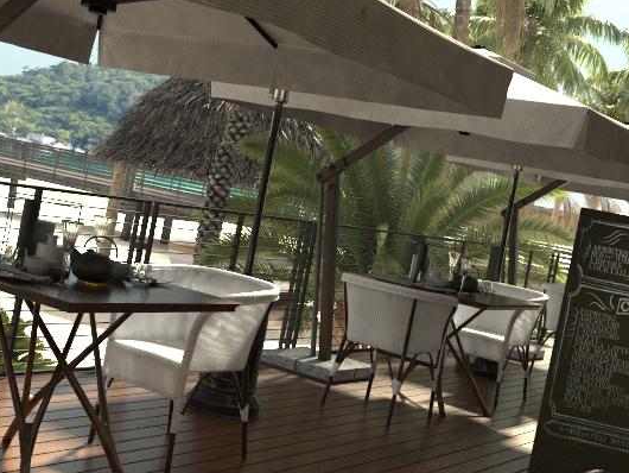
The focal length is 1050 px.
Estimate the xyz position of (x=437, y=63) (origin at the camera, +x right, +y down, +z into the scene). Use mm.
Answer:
(437, -615, 3725)

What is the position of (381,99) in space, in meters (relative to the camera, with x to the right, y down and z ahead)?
(0.30, -0.61, 4.64)

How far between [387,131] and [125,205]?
3200 centimetres

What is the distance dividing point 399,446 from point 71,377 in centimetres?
216

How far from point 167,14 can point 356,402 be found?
2692mm

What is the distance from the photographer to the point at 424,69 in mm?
3659

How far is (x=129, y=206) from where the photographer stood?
3824 centimetres

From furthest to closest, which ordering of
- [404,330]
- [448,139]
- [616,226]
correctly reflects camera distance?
1. [448,139]
2. [404,330]
3. [616,226]

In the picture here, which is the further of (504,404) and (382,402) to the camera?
(504,404)

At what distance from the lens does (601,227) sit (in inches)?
209

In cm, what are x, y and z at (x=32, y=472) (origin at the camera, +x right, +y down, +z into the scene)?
(-106, 89, 399)

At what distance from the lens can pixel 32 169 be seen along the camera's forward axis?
135ft

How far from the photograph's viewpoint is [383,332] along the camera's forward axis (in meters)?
6.00

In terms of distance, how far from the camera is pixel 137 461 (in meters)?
4.39

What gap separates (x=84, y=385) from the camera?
554cm

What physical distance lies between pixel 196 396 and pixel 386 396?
1.73 m

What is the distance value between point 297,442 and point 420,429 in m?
1.08

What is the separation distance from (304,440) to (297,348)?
2248mm

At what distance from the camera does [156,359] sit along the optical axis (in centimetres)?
434

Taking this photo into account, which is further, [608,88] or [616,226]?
[608,88]

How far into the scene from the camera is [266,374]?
22.2ft

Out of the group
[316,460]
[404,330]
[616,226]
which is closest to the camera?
[316,460]

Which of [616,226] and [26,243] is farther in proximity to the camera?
[616,226]
